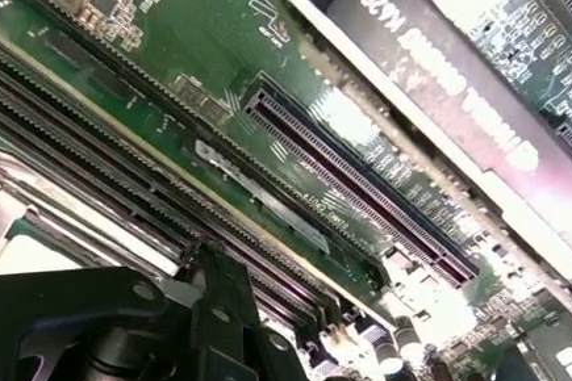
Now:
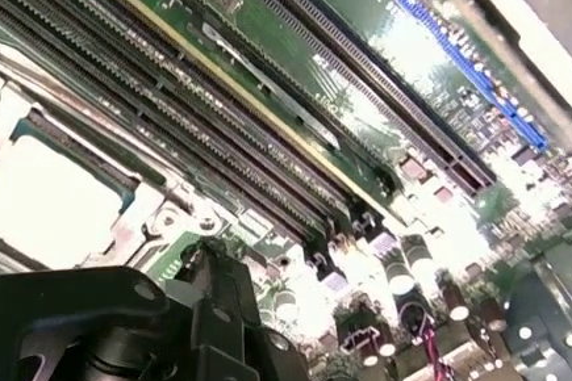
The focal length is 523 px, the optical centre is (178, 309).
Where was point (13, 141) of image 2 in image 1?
[8, 239]
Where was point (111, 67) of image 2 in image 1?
[105, 171]
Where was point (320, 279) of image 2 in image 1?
[312, 366]
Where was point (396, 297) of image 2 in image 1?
[386, 377]
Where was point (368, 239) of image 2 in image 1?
[359, 330]
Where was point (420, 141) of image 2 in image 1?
[405, 240]
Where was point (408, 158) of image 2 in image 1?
[394, 250]
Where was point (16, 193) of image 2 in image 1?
hidden
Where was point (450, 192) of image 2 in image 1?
[436, 280]
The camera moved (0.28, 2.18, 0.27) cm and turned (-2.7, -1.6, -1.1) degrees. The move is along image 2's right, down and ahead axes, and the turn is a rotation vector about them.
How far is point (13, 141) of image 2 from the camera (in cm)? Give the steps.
Match in image 1: (8, 239)
Lens distortion: small
Without the rotation = (8, 239) rotated by (2.7, 1.6, 1.1) degrees = (24, 211)
Disparity in y = 211 - 141 = 70 px
Pixels from centre = 211 - 309 = -98 px
Depth = (focal length * move down - pixels from centre * move ahead) / disparity = (523 * 2.18 - (-98) * 0.27) / 70 = (1140.14 - (-26.46)) / 70 = 1166.6 / 70 = 16.7 cm
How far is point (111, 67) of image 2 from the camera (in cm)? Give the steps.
Match in image 1: (105, 171)
Lens distortion: small
Without the rotation = (105, 171) rotated by (2.7, 1.6, 1.1) degrees = (122, 144)
Disparity in y = 144 - 67 = 77 px
Pixels from centre = 144 - 309 = -165 px
Depth = (focal length * move down - pixels from centre * move ahead) / disparity = (523 * 2.18 - (-165) * 0.27) / 77 = (1140.14 - (-44.55)) / 77 = 1184.69 / 77 = 15.4 cm
